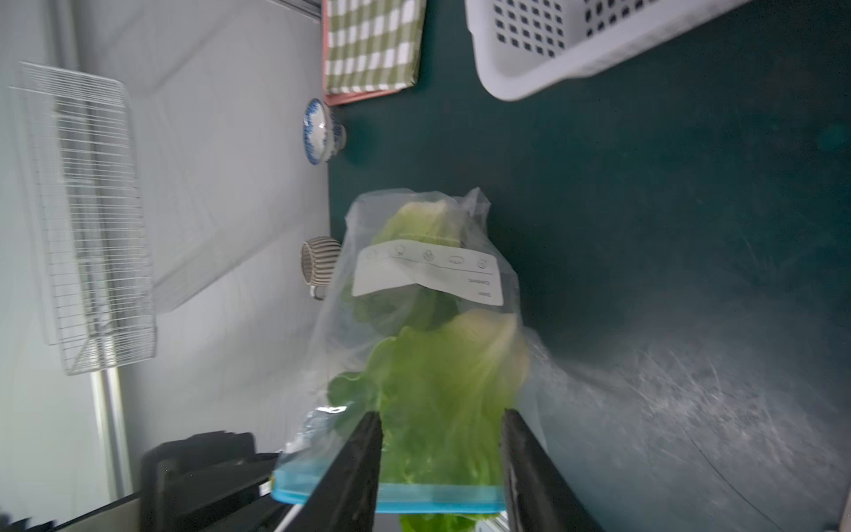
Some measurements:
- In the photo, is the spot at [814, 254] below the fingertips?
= no
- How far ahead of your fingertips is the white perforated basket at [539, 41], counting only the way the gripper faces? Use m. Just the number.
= 0.238
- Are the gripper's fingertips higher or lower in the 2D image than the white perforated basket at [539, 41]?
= lower
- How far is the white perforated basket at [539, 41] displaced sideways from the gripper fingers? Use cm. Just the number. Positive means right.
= 8.3
